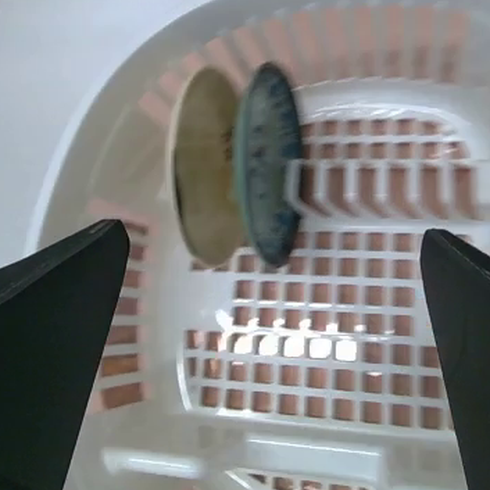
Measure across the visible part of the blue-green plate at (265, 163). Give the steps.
Physical size ≈ 14.1 cm
Opposite edges: (268, 63), (268, 264)
Apparent size = 264 - 63 = 201 px
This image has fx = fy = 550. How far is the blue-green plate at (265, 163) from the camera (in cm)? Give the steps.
Depth = focal length · physical size / apparent size = 550 · 14.1 / 201 = 38.6 cm
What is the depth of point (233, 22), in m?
0.39
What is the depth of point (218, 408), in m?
0.44
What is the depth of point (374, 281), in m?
0.44
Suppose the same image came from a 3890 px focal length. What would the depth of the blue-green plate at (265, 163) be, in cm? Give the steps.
Depth = focal length · physical size / apparent size = 3890 · 14.1 / 201 = 272.9 cm
